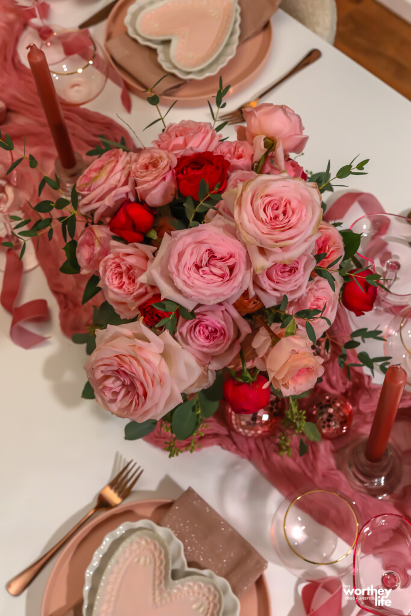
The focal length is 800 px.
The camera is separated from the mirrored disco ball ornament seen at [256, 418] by 34.3 in.
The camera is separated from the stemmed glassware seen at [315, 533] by 32.9 in.
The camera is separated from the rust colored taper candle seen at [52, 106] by 36.7 in.
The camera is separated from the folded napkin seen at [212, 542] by 32.7 in.
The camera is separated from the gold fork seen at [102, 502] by 34.5 in.
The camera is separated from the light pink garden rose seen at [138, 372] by 26.7 in.
